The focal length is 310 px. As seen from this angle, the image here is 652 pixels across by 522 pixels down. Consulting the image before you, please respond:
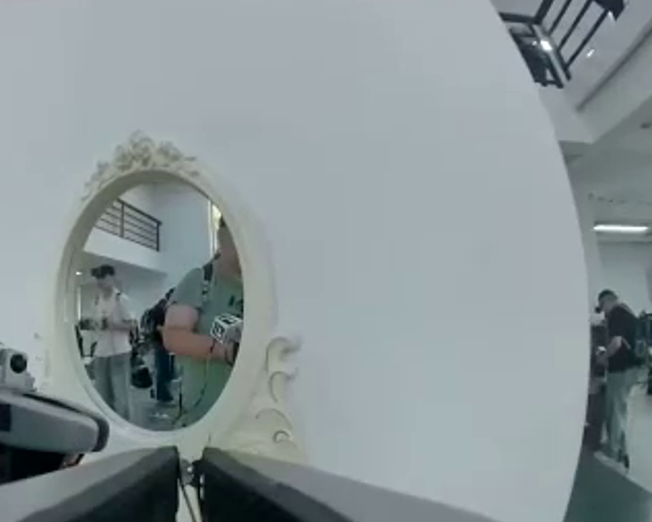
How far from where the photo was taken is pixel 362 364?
53.6 centimetres

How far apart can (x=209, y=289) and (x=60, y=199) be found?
1.486 ft

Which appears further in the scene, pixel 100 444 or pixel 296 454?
pixel 296 454

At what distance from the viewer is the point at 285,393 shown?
51.5 cm

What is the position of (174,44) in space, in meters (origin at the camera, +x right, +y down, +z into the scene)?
(-0.324, -0.562, 0.652)

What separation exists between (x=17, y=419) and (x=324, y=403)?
0.473m

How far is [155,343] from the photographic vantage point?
0.570 meters

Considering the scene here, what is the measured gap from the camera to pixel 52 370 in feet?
1.600

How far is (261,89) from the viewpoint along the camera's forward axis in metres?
0.626

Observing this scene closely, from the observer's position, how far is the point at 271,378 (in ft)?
1.689

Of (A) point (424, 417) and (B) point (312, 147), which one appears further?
(B) point (312, 147)

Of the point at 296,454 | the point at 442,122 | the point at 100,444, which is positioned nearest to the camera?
the point at 100,444

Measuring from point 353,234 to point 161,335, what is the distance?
431mm

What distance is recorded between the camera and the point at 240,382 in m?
0.511

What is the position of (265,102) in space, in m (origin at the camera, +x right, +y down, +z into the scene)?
(-0.105, -0.329, 0.620)

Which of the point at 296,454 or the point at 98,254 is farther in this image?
the point at 98,254

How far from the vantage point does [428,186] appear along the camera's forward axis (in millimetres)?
607

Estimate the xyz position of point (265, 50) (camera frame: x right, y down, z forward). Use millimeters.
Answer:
(-100, -476, 651)

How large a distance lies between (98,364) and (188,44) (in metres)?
0.819

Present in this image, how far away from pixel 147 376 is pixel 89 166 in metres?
0.522

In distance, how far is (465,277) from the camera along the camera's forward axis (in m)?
0.581

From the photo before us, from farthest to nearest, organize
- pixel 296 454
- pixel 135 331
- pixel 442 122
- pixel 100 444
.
pixel 442 122 > pixel 135 331 > pixel 296 454 > pixel 100 444

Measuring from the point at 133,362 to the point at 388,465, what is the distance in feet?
1.822
